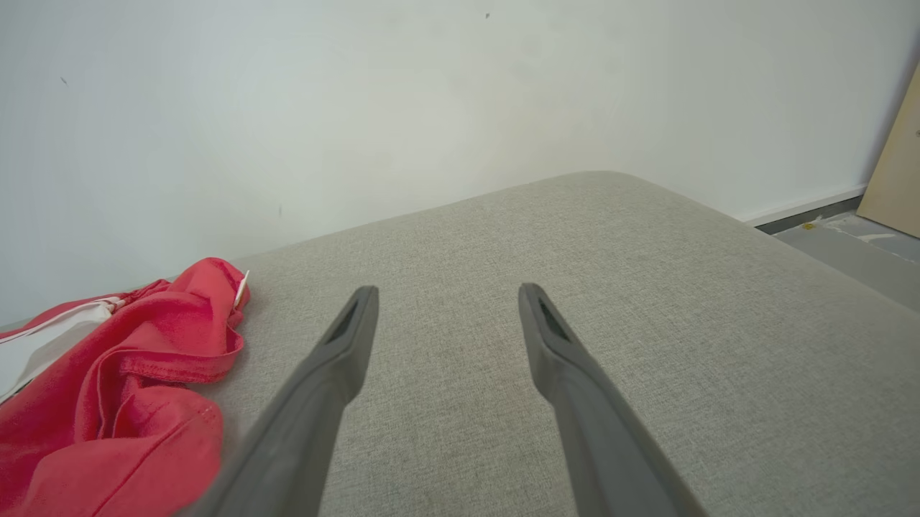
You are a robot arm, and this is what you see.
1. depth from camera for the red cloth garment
Roughly 6.9 inches.
